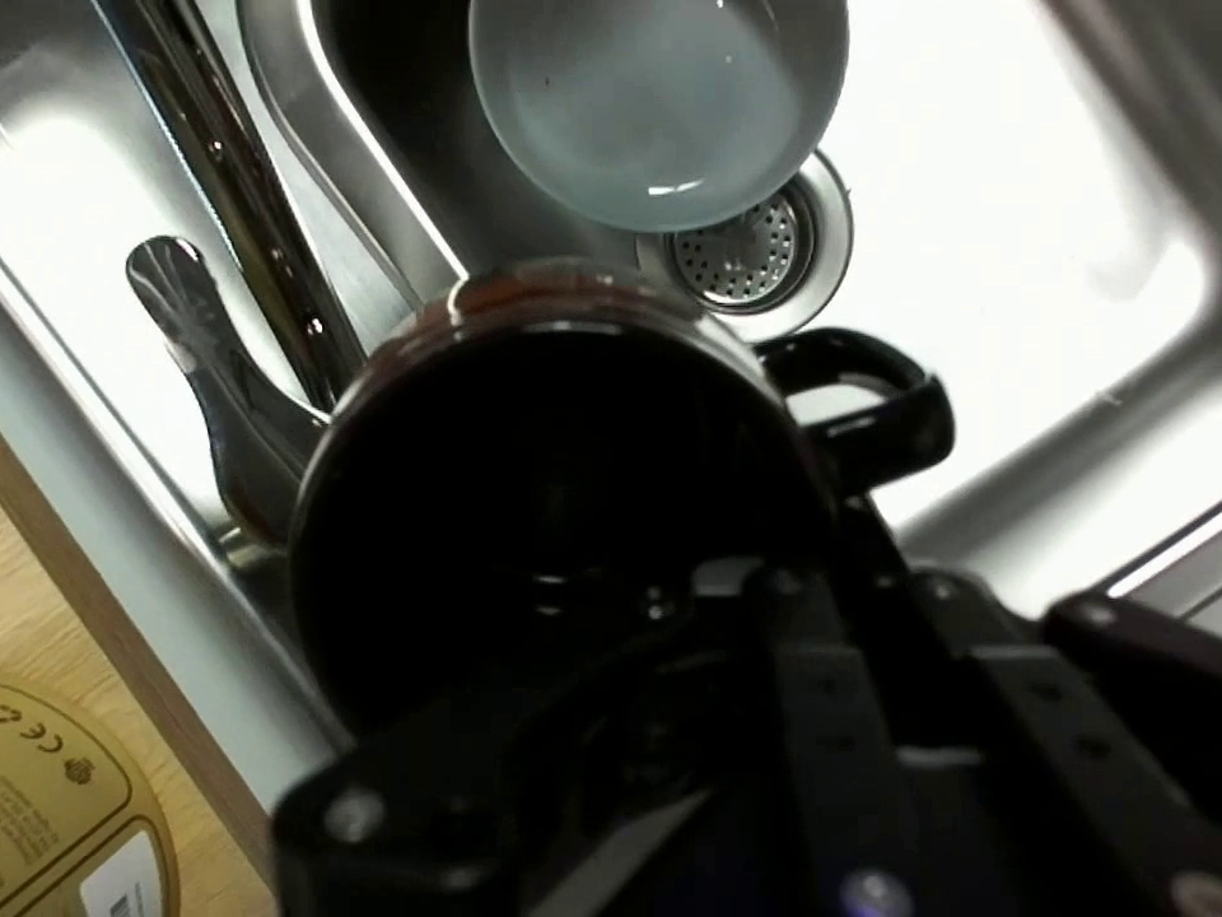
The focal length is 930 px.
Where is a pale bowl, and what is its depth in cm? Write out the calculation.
Position in the image: (660, 103)
Edge pixels: (485, 116), (831, 116)
Span in the image = 831 - 485 = 346 px
Actual span ≈ 16.7 cm
Depth = focal length · actual span / span in the image = 930 · 16.7 / 346 = 44.9 cm
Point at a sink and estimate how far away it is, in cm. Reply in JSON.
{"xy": [1022, 229], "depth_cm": 49.7}
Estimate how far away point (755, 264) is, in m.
0.506
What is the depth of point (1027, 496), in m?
0.503
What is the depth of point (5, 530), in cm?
39.8
